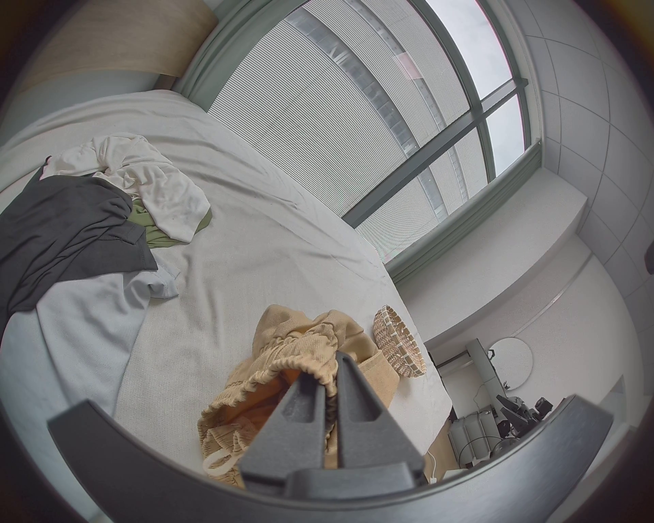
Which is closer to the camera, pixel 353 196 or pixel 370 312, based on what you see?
pixel 370 312

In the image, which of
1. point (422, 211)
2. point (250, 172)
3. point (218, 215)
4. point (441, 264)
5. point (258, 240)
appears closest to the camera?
point (218, 215)

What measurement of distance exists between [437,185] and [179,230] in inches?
69.67

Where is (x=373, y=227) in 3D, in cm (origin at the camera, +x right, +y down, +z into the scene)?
(41.5, -30.7, 155.2)

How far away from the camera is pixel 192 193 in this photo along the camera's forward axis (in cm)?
29.4

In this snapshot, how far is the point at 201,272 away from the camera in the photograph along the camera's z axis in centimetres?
25.9

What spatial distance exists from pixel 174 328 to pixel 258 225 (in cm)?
34.2

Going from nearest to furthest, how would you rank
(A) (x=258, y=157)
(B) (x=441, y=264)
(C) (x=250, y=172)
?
(C) (x=250, y=172), (A) (x=258, y=157), (B) (x=441, y=264)

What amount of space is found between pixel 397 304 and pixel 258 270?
3.067 feet

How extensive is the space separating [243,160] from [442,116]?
1.541 metres

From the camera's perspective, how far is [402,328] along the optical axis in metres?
0.679

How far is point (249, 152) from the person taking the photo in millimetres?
770

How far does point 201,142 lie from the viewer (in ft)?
1.534

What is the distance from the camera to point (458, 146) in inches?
43.57

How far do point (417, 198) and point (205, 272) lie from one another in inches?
64.14

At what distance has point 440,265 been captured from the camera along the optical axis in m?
1.785

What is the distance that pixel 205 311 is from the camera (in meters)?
0.229

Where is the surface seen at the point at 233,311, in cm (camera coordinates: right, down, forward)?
(-15.7, 8.2, 26.7)

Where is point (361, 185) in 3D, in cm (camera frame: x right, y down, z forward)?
(27.8, -62.4, 134.6)

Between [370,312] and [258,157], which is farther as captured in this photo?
[258,157]

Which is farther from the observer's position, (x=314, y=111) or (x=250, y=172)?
(x=314, y=111)

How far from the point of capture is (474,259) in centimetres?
155.9

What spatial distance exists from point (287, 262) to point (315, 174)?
97.3cm
